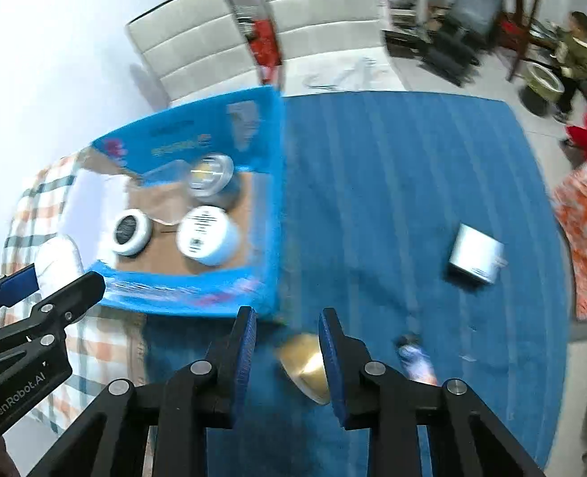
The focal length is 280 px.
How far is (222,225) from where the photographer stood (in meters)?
0.315

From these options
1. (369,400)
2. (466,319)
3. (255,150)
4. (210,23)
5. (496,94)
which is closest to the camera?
(369,400)

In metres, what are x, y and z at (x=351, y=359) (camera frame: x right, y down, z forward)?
(0.019, 0.039, 0.083)

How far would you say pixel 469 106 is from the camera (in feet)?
1.135

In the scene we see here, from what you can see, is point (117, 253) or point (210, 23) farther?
point (210, 23)

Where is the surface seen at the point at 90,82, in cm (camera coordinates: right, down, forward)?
(-73.2, -58.2, 67.9)

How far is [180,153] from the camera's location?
0.352 metres

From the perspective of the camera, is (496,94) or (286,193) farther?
(496,94)

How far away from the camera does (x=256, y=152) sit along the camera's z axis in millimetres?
342

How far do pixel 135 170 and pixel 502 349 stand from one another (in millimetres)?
578

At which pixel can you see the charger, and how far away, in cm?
(475, 256), 26.0 cm

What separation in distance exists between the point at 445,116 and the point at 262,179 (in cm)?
29.9

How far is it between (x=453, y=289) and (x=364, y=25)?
3.099ft

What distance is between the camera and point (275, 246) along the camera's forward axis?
8.84 inches

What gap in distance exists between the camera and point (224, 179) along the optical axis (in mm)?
319

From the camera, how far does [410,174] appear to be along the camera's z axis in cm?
33.4

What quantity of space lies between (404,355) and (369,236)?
0.145m

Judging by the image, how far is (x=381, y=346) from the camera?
0.279 meters

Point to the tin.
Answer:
(305, 363)

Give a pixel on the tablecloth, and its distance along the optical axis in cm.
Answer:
(399, 191), 33.0 cm
